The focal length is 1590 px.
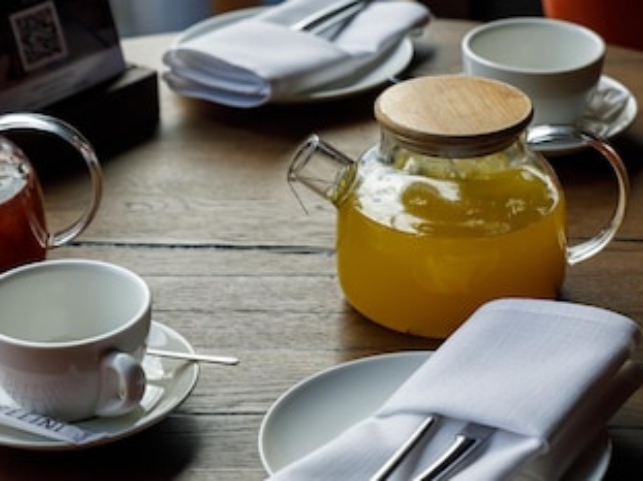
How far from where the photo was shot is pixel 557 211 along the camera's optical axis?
111 cm

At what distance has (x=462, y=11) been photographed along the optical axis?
2808 mm

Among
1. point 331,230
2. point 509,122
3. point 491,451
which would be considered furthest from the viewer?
point 331,230

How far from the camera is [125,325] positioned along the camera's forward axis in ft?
3.29

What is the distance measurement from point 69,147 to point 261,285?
29 cm

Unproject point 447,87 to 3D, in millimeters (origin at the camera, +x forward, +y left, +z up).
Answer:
(1145, -91, 110)

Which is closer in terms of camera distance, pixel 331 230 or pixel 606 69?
pixel 331 230

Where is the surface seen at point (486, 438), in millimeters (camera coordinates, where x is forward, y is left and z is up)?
(914, -95, -115)

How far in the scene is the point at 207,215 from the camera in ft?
4.28

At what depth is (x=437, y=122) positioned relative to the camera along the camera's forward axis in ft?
3.56

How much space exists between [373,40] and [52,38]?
333 millimetres

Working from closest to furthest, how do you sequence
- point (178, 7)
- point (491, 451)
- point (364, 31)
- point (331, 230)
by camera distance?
point (491, 451) < point (331, 230) < point (364, 31) < point (178, 7)

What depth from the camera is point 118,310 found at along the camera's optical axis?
1.04 meters

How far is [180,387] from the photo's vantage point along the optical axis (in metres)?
1.02

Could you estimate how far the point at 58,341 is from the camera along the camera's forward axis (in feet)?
3.40

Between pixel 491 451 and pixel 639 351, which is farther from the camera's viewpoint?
pixel 639 351

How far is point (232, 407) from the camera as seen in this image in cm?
104

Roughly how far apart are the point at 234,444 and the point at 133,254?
0.93 feet

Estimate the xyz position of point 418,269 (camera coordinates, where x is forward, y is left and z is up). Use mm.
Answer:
(1085, -66, -20)

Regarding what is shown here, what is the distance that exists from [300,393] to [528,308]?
0.15m

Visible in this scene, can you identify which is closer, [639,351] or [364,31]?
[639,351]

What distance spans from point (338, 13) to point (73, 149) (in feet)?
1.15

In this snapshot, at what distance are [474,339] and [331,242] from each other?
303 mm
